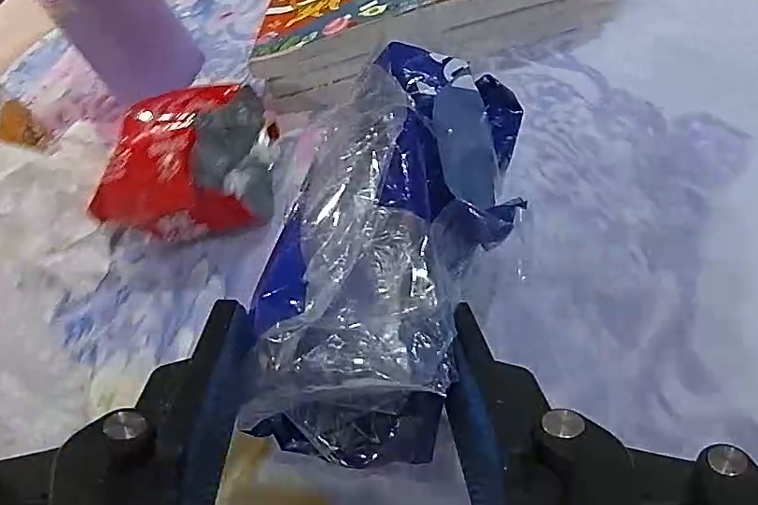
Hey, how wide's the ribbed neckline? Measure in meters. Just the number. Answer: Can't see any ribbed neckline
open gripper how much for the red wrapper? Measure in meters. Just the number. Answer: 0.064
